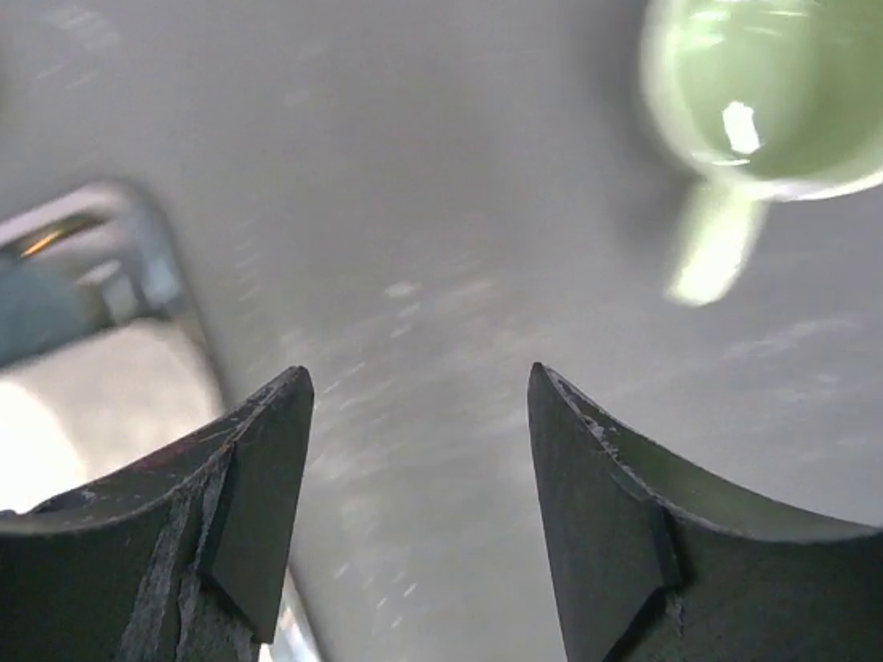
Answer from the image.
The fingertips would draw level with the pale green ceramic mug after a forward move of 150 millimetres.
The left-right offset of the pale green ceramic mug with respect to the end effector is 150 millimetres to the right.
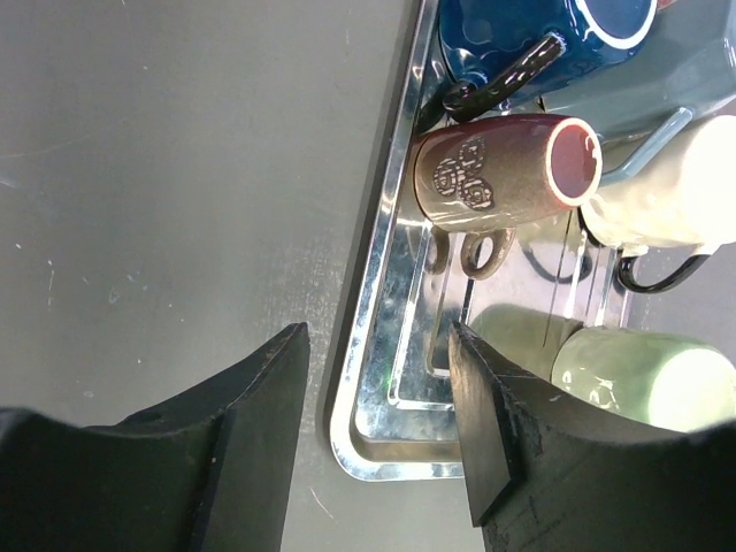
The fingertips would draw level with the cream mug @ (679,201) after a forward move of 136 millimetres.
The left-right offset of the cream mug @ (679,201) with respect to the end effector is 189 millimetres to the right.
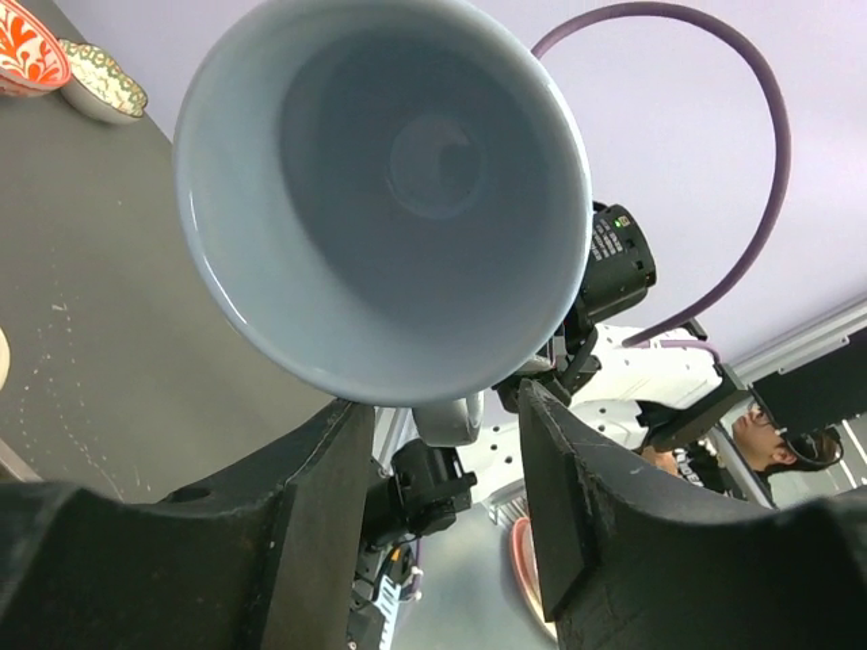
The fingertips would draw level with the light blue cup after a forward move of 40 millimetres.
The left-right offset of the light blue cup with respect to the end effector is 16 millimetres to the left.
